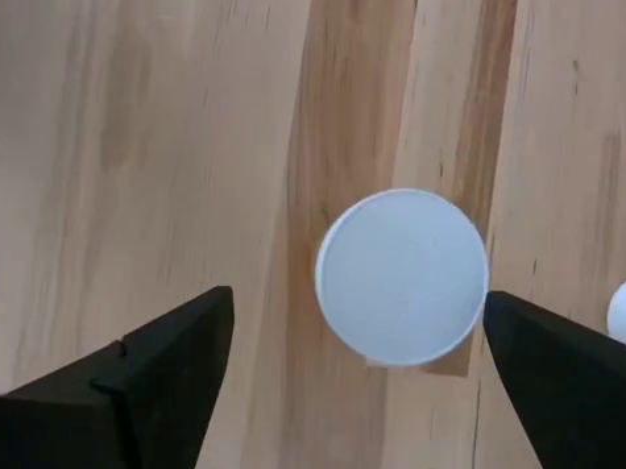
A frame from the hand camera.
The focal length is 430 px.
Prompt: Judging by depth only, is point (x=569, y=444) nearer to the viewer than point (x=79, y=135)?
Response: Yes.

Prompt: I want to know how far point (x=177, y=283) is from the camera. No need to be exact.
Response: 0.17 metres.

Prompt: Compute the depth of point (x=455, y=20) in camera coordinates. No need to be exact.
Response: 0.18 metres.

